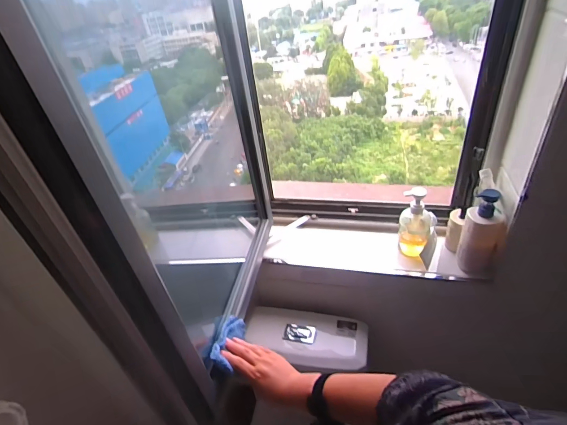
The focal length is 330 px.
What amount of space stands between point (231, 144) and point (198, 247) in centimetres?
36.3

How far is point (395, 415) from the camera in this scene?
41.0 cm

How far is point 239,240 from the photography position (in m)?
1.10

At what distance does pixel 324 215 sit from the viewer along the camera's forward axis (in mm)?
1034

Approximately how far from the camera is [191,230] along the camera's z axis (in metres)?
1.09

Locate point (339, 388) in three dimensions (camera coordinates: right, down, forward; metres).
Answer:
(0.084, 0.267, 0.508)

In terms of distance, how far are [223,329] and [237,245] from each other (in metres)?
0.49

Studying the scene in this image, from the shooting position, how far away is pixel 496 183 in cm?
78.0

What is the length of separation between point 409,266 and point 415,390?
54.6 centimetres

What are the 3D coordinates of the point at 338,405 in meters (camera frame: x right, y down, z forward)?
(0.082, 0.293, 0.507)

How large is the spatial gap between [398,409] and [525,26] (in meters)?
0.71

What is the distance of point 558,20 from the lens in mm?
569

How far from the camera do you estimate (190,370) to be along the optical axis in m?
0.47

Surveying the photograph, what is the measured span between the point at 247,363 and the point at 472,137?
2.426 feet

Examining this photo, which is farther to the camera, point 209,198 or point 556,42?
point 209,198

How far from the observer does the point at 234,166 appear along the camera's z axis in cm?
102.7

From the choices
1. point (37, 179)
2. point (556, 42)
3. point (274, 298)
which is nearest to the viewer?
point (37, 179)

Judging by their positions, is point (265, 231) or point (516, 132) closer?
point (516, 132)

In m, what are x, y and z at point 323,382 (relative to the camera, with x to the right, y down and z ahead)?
(0.065, 0.280, 0.550)

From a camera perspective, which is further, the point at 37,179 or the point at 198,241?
the point at 198,241

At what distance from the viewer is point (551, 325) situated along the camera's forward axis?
2.498ft

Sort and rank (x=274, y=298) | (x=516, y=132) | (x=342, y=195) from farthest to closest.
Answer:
(x=342, y=195)
(x=274, y=298)
(x=516, y=132)

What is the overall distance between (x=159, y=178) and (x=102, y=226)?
72.2 centimetres
